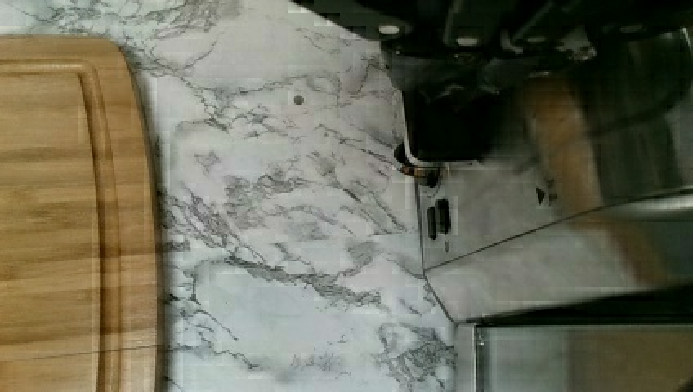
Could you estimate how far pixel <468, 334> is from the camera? About 226mm
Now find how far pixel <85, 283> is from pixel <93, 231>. About 25mm
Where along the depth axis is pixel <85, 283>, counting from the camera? About 240mm
